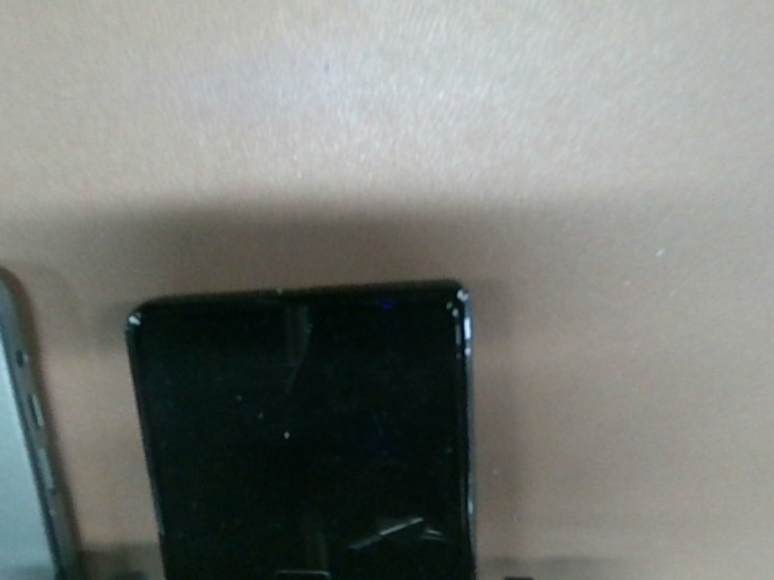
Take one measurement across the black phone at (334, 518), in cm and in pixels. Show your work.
Real size ≈ 7.1 cm
Edges: (159, 522), (473, 516)
Apparent size = √((473 − 159)² + (522 − 516)²) = 314 px
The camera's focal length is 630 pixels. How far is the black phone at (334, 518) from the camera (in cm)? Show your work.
Distance from the camera = focal length × real size / apparent size = 630 × 7.1 / 314 = 14.2 cm
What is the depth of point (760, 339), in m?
0.14
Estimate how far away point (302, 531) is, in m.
0.14
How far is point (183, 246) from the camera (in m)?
0.14
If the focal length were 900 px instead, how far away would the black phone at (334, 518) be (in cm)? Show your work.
Distance from the camera = focal length × real size / apparent size = 900 × 7.1 / 314 = 20.4 cm
